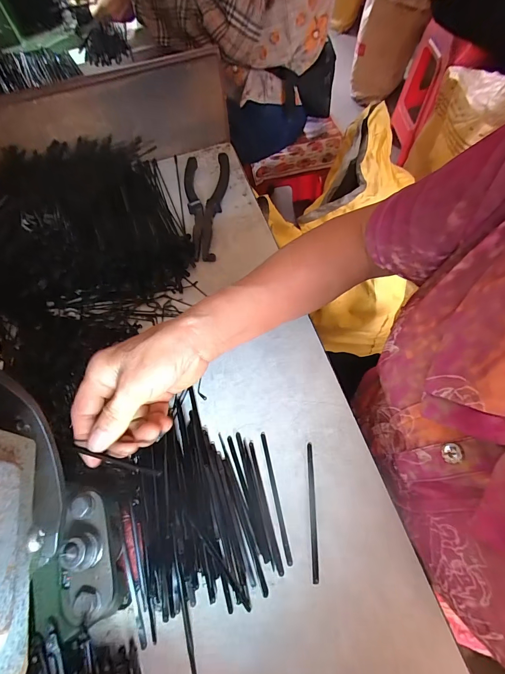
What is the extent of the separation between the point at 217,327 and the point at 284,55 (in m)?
0.763

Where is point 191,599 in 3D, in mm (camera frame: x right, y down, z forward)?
(-46, 194, 248)

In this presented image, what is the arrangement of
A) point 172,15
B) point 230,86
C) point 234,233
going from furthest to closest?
point 230,86, point 172,15, point 234,233

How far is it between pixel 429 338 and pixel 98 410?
24.4cm

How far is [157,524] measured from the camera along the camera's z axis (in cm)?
26.2

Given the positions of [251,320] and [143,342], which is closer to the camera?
[143,342]

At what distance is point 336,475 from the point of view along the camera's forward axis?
0.282 metres

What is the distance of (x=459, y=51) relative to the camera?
1120mm

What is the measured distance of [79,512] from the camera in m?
0.247

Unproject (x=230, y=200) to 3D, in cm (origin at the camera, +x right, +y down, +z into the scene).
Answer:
(-3.0, -18.6, 45.8)

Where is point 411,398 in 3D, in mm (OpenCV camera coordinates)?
(113, 44, 239)

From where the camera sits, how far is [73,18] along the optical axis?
27.59 inches

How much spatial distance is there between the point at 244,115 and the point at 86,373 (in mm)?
807

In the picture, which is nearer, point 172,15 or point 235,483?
point 235,483

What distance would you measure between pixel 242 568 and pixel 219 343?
0.174 m

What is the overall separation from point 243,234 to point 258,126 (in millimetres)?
570

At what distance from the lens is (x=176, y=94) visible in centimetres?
45.3

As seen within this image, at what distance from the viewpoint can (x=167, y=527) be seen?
0.259 meters

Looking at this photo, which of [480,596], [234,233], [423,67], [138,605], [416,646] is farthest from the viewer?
[423,67]

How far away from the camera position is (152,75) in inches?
16.67

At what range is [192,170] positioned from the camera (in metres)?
0.480

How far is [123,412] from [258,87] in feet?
2.761

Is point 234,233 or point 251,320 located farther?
point 234,233
